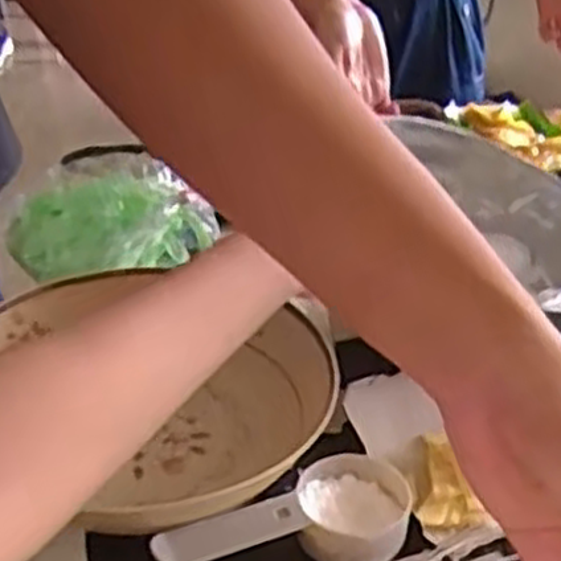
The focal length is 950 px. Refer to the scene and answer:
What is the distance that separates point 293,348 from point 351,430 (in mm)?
81

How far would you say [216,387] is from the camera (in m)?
0.680

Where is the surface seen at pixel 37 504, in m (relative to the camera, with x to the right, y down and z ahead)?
(-0.106, 0.099, 0.414)

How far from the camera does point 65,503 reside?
1.388ft

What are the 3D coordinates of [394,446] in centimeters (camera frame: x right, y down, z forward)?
(8.0, 11.6, 65.1)

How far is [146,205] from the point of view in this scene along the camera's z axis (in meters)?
0.827

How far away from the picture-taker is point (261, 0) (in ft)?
1.183

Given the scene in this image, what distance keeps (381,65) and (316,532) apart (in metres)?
0.467

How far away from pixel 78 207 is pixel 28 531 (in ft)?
1.507

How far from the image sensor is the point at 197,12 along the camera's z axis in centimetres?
36.8

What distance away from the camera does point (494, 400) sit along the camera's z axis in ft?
1.030

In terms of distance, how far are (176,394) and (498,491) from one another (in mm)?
193

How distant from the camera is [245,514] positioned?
1.793 feet

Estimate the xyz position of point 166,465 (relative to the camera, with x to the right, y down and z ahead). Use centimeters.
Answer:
(-7.5, 12.2, 62.1)

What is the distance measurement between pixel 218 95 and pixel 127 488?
0.320 metres

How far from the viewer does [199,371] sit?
1.580ft

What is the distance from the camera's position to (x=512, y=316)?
1.031ft

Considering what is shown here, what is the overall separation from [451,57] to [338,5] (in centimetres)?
40.6
